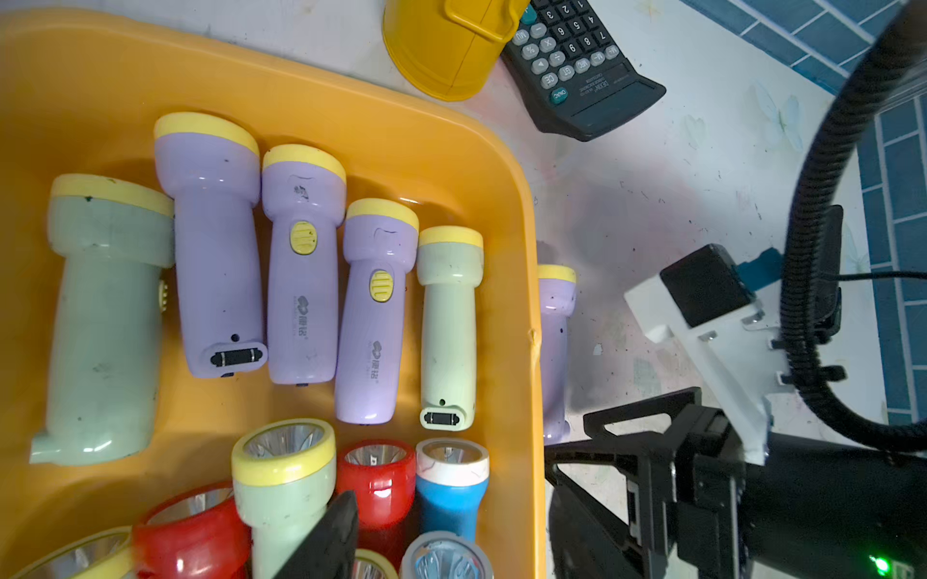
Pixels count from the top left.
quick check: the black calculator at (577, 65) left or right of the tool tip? Right
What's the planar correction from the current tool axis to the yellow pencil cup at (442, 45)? Left: 0.7 cm, then up: 13.7 cm
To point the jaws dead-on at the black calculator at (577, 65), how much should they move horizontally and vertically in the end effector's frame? Right: 10.7 cm, then up: 13.8 cm
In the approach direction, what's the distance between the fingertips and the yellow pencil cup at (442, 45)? About 20.2 cm
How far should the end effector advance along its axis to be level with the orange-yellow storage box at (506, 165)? About 14.3 cm
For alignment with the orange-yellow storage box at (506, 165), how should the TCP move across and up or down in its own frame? Right: 3.1 cm, then up: 7.3 cm
